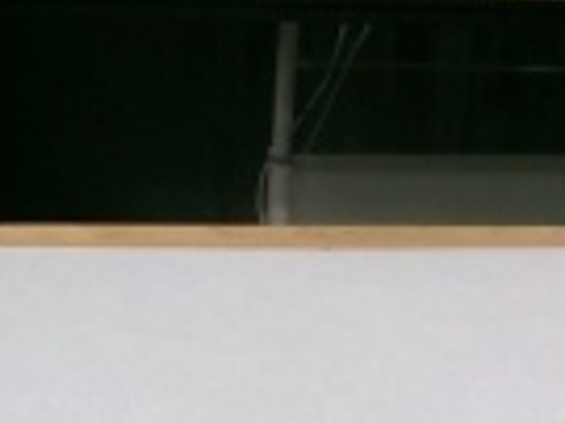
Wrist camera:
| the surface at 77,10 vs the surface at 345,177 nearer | The surface at 77,10. |
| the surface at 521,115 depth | 8.0 ft. |
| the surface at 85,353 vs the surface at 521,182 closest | The surface at 85,353. |
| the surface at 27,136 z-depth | 7.2 ft. |
